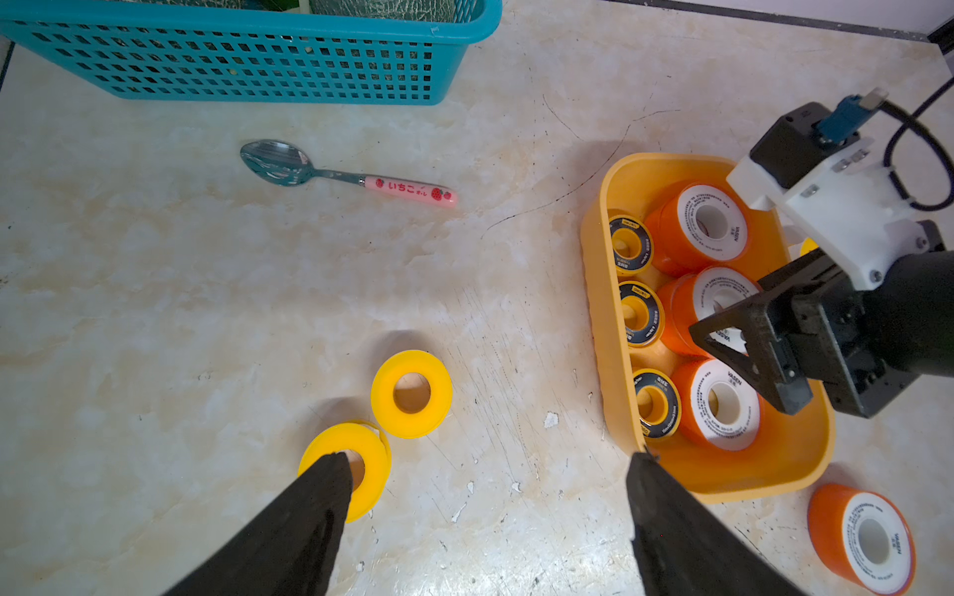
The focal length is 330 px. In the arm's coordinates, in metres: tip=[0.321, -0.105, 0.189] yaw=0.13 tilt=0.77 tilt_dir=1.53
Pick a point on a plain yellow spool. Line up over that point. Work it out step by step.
Plain yellow spool: pixel (409, 425)
Going straight down, the gripper lands at: (446, 421)
Offset right in the image ~ -0.027 m
Offset up in the image ~ 0.001 m
Image right, in the arm's axes = (cos(yaw), sin(yaw)) = (cos(0.13), sin(0.13)) = (0.992, 0.130)
Image up, in the arm's axes = (-sin(yaw), cos(yaw)) = (-0.130, 0.992)
Move = offset right * image right + offset up * image up = -0.027 * (0.992, 0.130) + 0.001 * (-0.130, 0.992) = (-0.027, -0.003) m
Target = tip + move = (0.321, -0.105) + (-0.027, -0.003) = (0.294, -0.108) m
Distance to move = sqrt((-0.027)**2 + (-0.003)**2) = 0.027 m
Lined up before the move (within 0.02 m)? 0.027 >= 0.02, so no
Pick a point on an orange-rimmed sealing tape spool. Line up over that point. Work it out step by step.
Orange-rimmed sealing tape spool: pixel (697, 226)
Going straight down, the gripper lands at: (446, 421)
Offset right in the image ~ 0.204 m
Offset up in the image ~ 0.145 m
Image right, in the arm's axes = (cos(yaw), sin(yaw)) = (cos(0.13), sin(0.13)) = (0.992, 0.130)
Image up, in the arm's axes = (-sin(yaw), cos(yaw)) = (-0.130, 0.992)
Move = offset right * image right + offset up * image up = 0.204 * (0.992, 0.130) + 0.145 * (-0.130, 0.992) = (0.184, 0.170) m
Target = tip + move = (0.321, -0.105) + (0.184, 0.170) = (0.505, 0.065) m
Distance to move = sqrt(0.184**2 + 0.170**2) = 0.251 m
Lined up before the move (within 0.02 m)? 0.251 >= 0.02, so no
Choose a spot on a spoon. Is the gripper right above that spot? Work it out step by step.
Spoon: pixel (276, 160)
Going straight down, the gripper lands at: (446, 421)
Offset right in the image ~ -0.143 m
Offset up in the image ~ 0.190 m
Image right, in the arm's axes = (cos(yaw), sin(yaw)) = (cos(0.13), sin(0.13)) = (0.992, 0.130)
Image up, in the arm's axes = (-sin(yaw), cos(yaw)) = (-0.130, 0.992)
Move = offset right * image right + offset up * image up = -0.143 * (0.992, 0.130) + 0.190 * (-0.130, 0.992) = (-0.167, 0.170) m
Target = tip + move = (0.321, -0.105) + (-0.167, 0.170) = (0.154, 0.065) m
Distance to move = sqrt((-0.167)**2 + 0.170**2) = 0.238 m
Lined up (within 0.02 m)? 0.238 >= 0.02, so no
